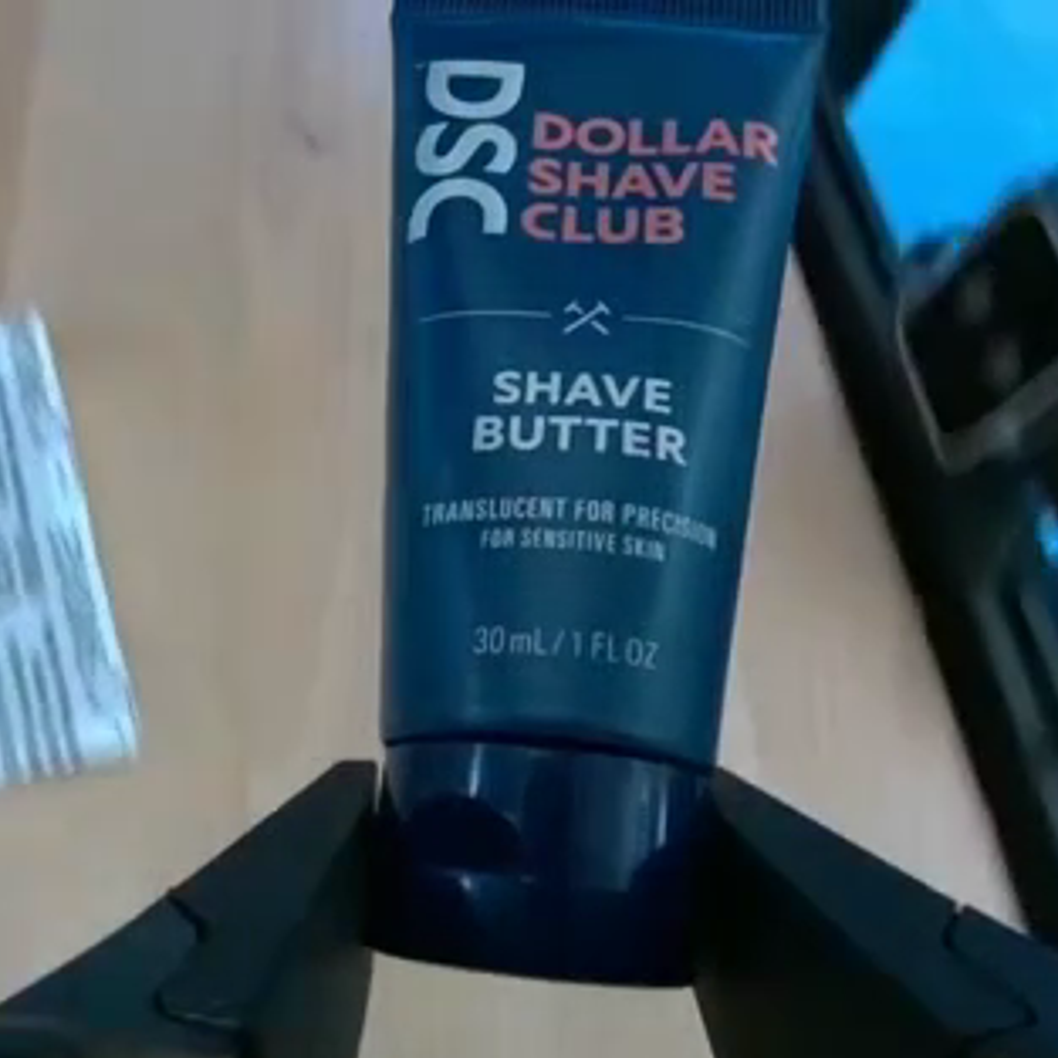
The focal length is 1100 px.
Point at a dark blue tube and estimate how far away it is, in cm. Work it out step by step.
Position in the image: (603, 116)
Edges: (391, 483), (749, 492)
Span in the image = √((749 − 391)² + (492 − 483)²) = 358 px
Actual span ≈ 3.2 cm
Distance = focal length × actual span ÷ span in the image = 1100 × 3.2 ÷ 358 = 9.8 cm
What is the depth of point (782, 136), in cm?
10.3
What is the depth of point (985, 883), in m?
0.202
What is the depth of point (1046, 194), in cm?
21.6
